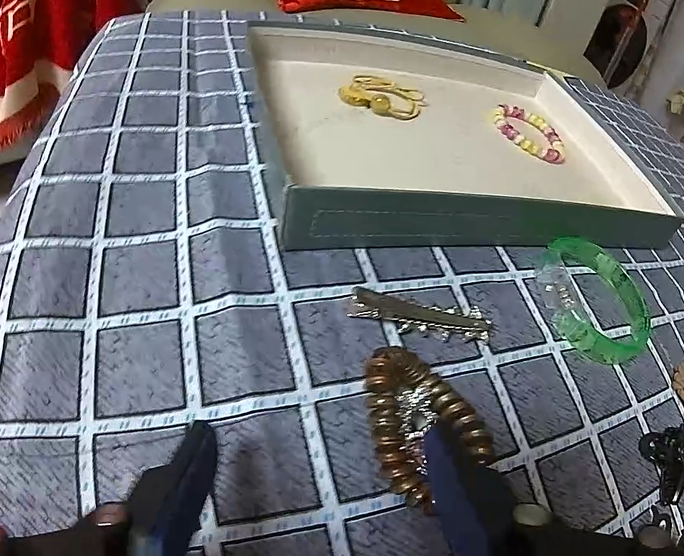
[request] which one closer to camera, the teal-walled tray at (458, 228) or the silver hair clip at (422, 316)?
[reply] silver hair clip
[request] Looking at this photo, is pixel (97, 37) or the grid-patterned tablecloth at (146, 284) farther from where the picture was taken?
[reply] pixel (97, 37)
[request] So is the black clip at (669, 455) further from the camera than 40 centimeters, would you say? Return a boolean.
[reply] False
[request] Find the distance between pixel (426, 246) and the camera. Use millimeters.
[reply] 207
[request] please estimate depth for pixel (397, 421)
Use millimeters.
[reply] 145
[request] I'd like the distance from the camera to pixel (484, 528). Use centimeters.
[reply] 6.8
